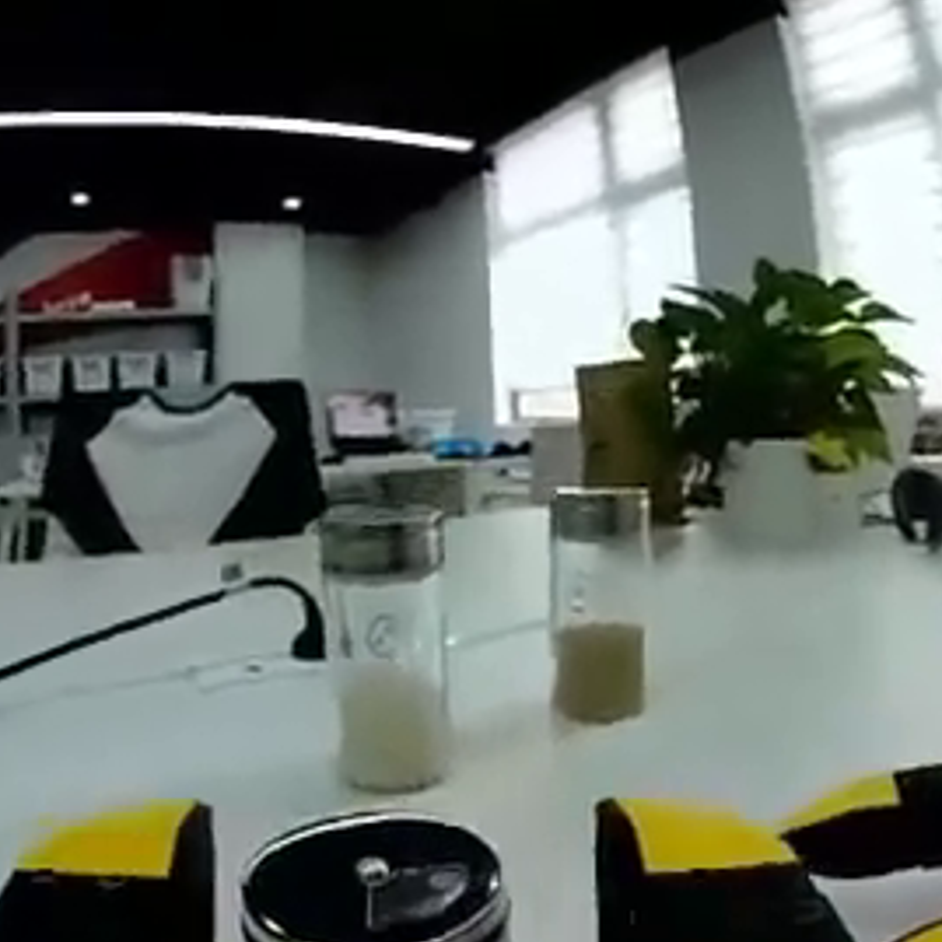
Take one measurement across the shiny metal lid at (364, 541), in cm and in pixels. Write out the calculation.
Physical size: about 5.1 cm
Opposite edges: (320, 541), (442, 541)
Size in pixels = 442 - 320 = 122 px
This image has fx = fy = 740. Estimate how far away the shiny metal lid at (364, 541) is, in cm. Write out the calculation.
Distance from the camera = focal length * physical size / size in pixels = 740 * 5.1 / 122 = 30.9 cm
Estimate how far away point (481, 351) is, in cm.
455.3
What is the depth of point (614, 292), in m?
3.453
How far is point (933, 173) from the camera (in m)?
1.857
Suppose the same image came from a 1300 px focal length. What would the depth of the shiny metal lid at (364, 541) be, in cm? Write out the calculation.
Distance from the camera = focal length * physical size / size in pixels = 1300 * 5.1 / 122 = 54.3 cm
